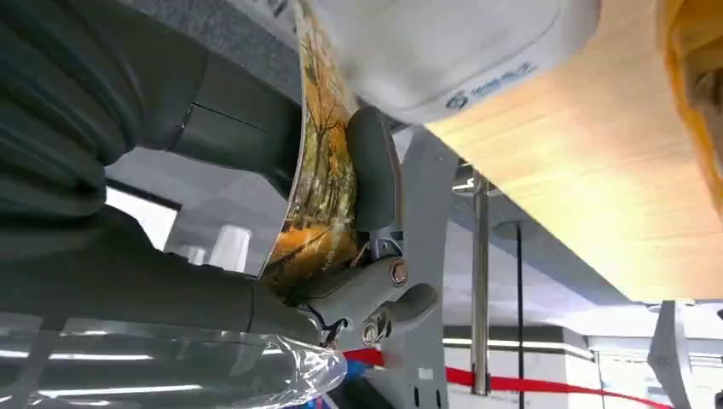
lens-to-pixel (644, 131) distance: 20 centimeters.
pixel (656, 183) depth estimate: 24 centimeters.
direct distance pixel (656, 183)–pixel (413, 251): 99 centimeters.
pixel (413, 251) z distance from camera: 121 centimeters.
